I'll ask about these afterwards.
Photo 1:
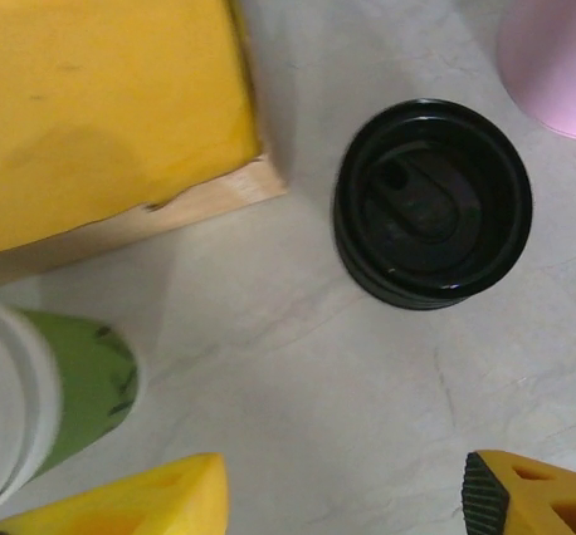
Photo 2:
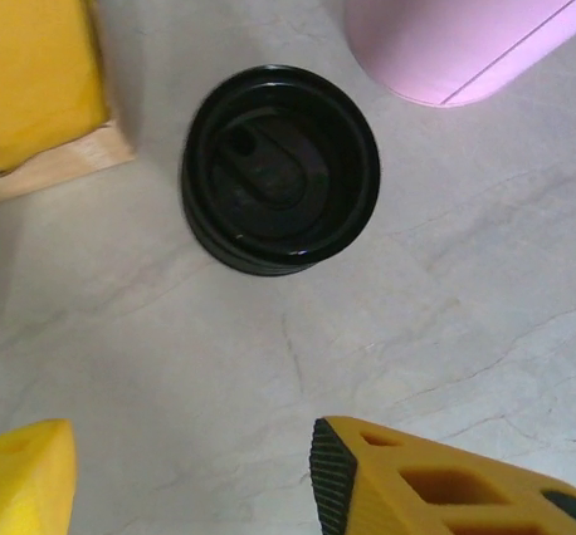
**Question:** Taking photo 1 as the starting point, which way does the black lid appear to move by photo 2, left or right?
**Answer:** left

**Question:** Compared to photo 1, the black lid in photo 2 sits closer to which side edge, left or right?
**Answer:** left

